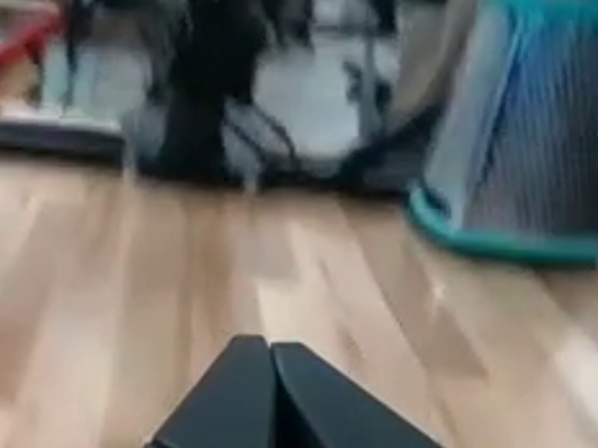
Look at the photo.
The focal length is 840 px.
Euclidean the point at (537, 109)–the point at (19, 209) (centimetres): 40
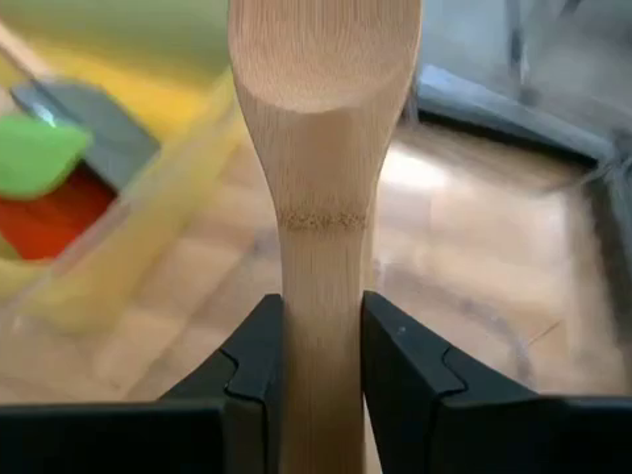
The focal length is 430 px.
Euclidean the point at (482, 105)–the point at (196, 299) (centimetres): 23
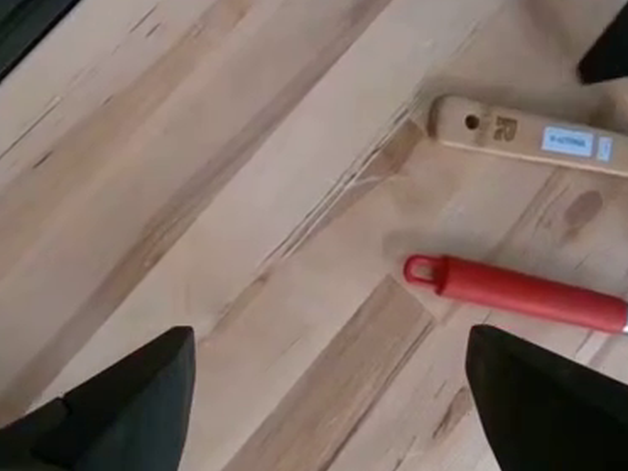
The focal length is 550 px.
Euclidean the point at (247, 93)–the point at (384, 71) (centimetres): 7
